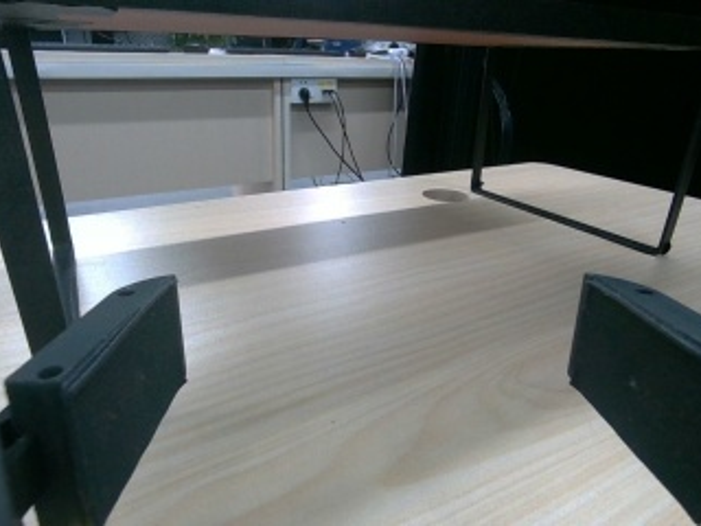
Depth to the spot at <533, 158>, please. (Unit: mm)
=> 1272 mm
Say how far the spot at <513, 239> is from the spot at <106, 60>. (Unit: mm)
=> 1234 mm
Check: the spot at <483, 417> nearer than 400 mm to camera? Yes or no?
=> Yes
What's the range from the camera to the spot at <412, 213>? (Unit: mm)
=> 439 mm
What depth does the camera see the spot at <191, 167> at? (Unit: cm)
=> 139.2 cm
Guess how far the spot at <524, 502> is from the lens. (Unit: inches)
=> 6.1 in
